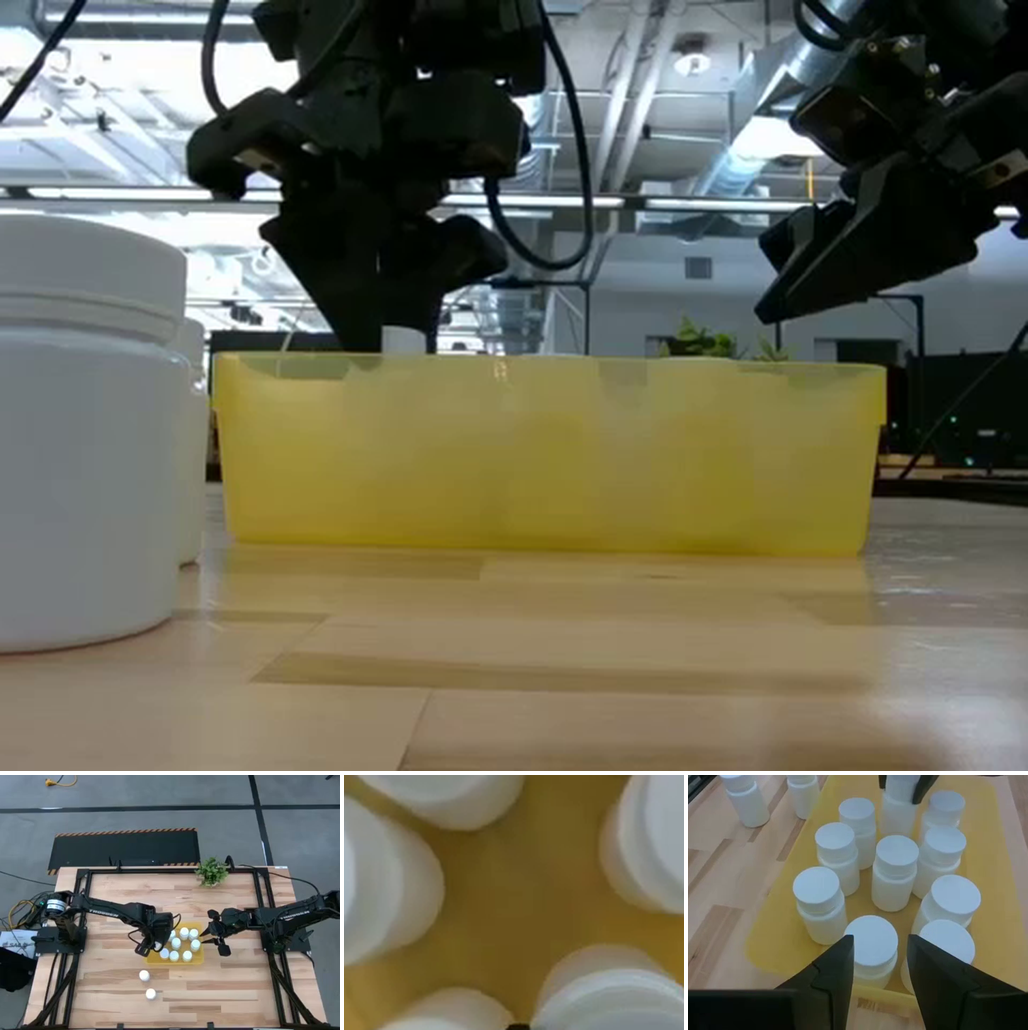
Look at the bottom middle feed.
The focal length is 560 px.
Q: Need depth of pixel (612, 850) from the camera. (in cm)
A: 14.2 cm from the camera.
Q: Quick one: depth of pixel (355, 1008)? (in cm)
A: Depth: 18.1 cm.
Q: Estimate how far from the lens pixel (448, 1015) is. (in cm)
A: Roughly 13.9 cm from the viewpoint.
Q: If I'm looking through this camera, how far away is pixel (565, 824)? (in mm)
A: Looks like 176 mm.
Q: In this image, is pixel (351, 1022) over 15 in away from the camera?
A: no
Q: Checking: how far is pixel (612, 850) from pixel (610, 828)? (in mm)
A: Around 9 mm.
